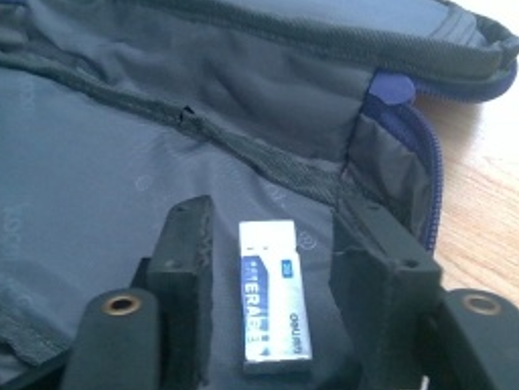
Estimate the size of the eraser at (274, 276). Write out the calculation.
Real size ≈ 4.3 cm
Edges: (272, 222), (278, 370)
Size in the image = √((278 − 272)² + (370 − 222)²) = 148 px
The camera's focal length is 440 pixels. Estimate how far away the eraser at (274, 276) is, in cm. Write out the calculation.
Depth = focal length × real size ÷ size in the image = 440 × 4.3 ÷ 148 = 12.8 cm
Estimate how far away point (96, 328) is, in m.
0.064
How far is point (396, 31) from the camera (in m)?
0.134
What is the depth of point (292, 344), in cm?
11.3
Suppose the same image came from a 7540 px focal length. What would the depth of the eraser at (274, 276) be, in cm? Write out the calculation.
Depth = focal length × real size ÷ size in the image = 7540 × 4.3 ÷ 148 = 219.1 cm
